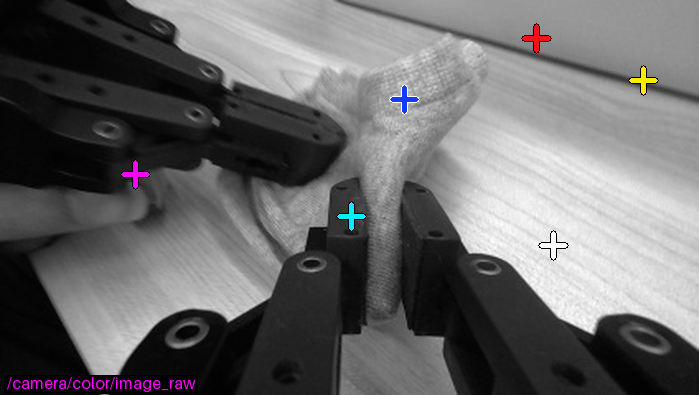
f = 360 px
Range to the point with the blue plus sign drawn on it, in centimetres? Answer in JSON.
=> {"result_cm": 8.7}
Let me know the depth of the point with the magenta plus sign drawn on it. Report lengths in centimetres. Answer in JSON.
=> {"result_cm": 9.2}
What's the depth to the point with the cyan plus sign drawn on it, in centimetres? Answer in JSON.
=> {"result_cm": 8.0}
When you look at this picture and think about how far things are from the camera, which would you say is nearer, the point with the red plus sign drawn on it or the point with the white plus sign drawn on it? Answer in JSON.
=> {"result": "point with the white plus sign drawn on it"}
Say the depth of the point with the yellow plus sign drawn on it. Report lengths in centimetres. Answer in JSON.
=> {"result_cm": 14.2}
